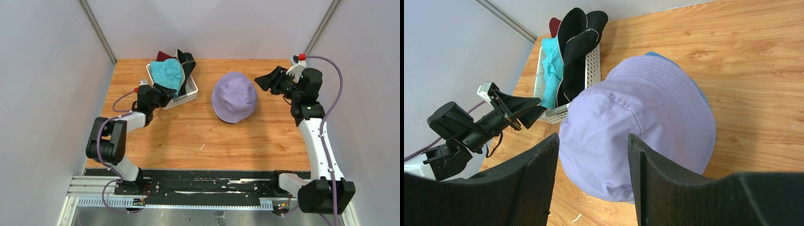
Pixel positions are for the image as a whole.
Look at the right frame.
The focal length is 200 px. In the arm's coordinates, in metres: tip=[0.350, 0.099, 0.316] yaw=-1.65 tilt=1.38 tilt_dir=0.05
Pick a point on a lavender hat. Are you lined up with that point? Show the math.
Lavender hat: pixel (644, 122)
Where the gripper would land, going straight down: (687, 185)
Gap right in the picture ~ 0.011 m, ignoring height (the point only appears left of the landing spot because of the viewpoint)
Gap up in the picture ~ 0.041 m
Picture right, in the arm's axes = (cos(yaw), sin(yaw)) = (cos(-1.65), sin(-1.65)) = (-0.079, -0.997)
Picture up, in the arm's axes = (-sin(yaw), cos(yaw)) = (0.997, -0.079)
Move = gap right * picture right + gap up * picture up = 0.011 * (-0.079, -0.997) + 0.041 * (0.997, -0.079) = (0.040, -0.014) m
Target = tip + move = (0.350, 0.099) + (0.040, -0.014) = (0.390, 0.085) m
Distance to move = sqrt(0.040**2 + (-0.014)**2) = 0.042 m
Lined up (within 0.02 m)? 0.042 >= 0.02, so no
